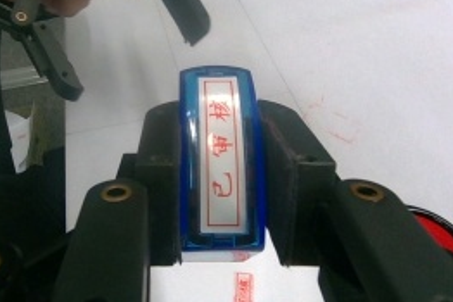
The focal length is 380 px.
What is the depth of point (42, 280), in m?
0.064
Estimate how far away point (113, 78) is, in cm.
35.8
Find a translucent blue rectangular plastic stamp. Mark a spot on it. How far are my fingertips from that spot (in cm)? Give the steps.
Where the fingertips would meet: pixel (214, 133), depth ≈ 11.2 cm
Translucent blue rectangular plastic stamp: pixel (222, 161), depth ≈ 8.7 cm
Forward = object depth - fingertip depth = 8.7 - 11.2 = -2.5 cm
Right of the fingertips ≈ 0.0 cm
Down from the fingertips ≈ 0.5 cm
Total distance = √(forward² + right² + down²) = √((-2.5)² + 0.0² + 0.5²) = 2.5 cm
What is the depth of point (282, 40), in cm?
38.3
